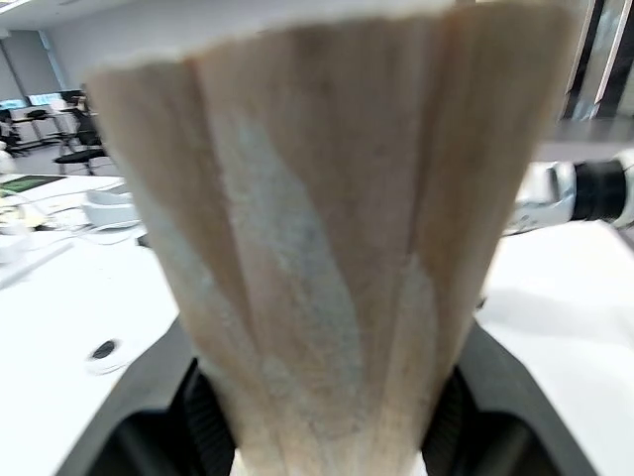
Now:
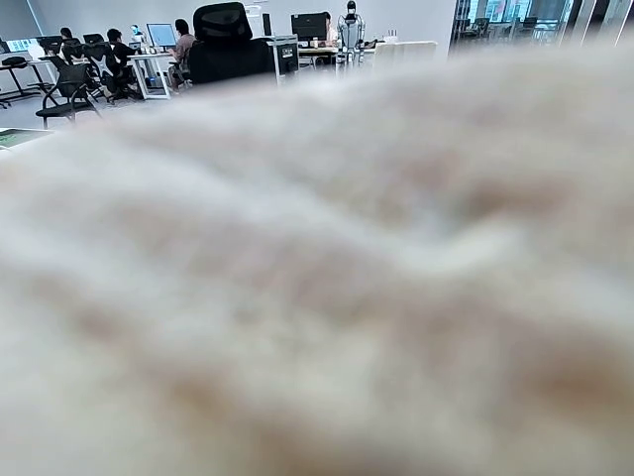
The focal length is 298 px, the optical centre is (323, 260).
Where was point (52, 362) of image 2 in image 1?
out of view
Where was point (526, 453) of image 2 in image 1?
out of view
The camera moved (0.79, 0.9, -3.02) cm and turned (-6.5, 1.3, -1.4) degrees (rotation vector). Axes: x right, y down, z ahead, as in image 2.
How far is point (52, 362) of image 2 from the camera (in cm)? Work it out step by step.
Same point in image 1: out of view, so can't triangulate
Estimated depth ≈ 6.2 cm
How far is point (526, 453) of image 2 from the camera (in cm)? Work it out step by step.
Same point in image 1: out of view, so can't triangulate
Estimated depth ≈ 4.9 cm
